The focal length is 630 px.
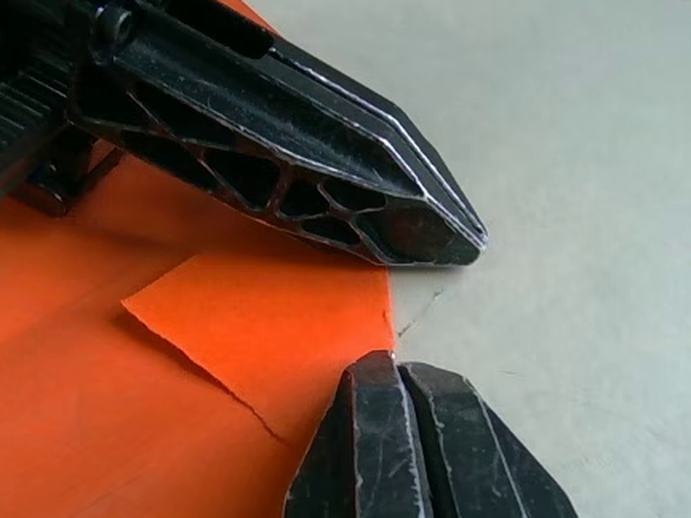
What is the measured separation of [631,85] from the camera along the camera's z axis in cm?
15.8

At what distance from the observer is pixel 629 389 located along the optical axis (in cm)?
10.2

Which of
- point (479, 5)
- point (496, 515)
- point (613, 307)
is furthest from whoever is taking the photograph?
point (479, 5)

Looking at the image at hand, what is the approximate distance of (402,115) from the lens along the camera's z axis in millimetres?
105

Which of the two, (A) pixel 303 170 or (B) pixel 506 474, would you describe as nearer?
(B) pixel 506 474

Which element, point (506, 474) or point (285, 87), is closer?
point (506, 474)

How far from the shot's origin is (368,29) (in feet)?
0.552

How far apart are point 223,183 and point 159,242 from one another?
24mm

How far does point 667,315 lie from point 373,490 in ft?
0.251

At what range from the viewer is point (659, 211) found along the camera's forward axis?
0.129 metres

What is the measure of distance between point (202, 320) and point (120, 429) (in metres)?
0.022

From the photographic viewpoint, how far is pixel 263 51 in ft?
0.321

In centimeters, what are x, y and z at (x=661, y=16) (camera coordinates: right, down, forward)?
(9.0, -6.9, 18.0)

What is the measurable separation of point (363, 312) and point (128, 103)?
0.052 meters

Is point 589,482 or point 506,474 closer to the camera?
point 506,474

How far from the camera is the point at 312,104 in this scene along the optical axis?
9.9cm

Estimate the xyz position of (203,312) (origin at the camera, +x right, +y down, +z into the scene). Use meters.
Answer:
(-0.024, 0.009, 0.108)

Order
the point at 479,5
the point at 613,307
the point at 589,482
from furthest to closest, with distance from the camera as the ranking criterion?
the point at 479,5, the point at 613,307, the point at 589,482

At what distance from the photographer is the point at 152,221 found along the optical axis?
0.120 meters

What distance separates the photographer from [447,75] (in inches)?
6.17

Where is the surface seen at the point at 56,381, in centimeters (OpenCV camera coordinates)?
(-4.6, 2.0, 9.9)

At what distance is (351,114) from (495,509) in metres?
0.063

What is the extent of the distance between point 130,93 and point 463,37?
10.1cm
